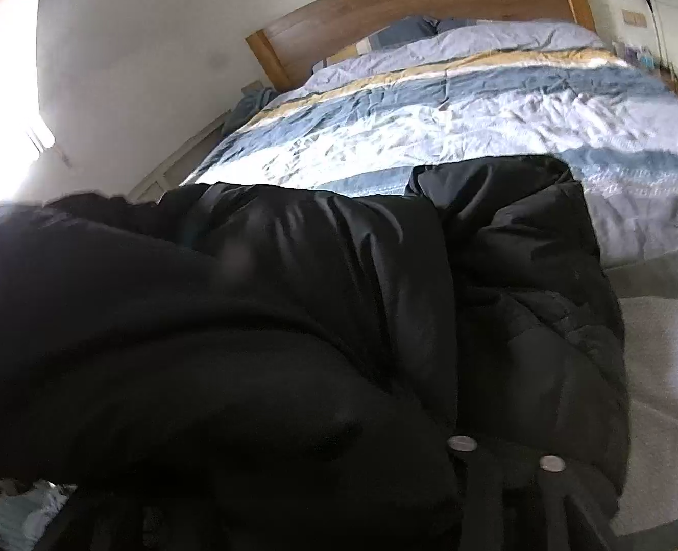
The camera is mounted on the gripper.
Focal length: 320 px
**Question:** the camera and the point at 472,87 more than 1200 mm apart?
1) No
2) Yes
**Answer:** 1

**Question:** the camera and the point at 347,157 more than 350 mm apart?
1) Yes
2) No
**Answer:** 1

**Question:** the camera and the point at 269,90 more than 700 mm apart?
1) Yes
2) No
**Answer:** 1

